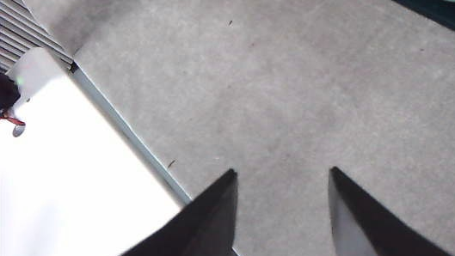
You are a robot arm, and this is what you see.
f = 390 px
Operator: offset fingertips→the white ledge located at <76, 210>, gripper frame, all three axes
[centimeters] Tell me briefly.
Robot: I'd say 20.4 cm left, 18.2 cm down and 21.3 cm forward.
